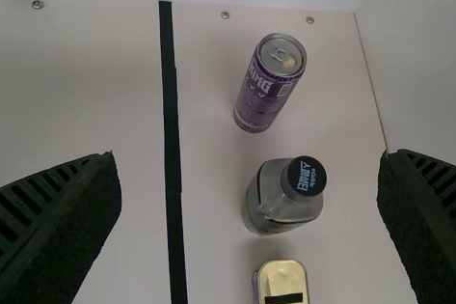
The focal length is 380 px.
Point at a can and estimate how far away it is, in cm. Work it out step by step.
Pixel: (277, 68)
Opposite edges: (246, 75), (291, 92)
Span in the image = sqrt((291 - 246)^2 + (92 - 75)^2) = 48 px
True span: about 5.4 cm
Depth = focal length * true span / span in the image = 380 * 5.4 / 48 = 42.8 cm
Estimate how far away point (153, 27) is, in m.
0.543
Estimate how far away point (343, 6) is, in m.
0.636
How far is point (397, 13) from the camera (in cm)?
54.3
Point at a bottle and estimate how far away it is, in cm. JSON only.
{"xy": [282, 201], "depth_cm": 35.6}
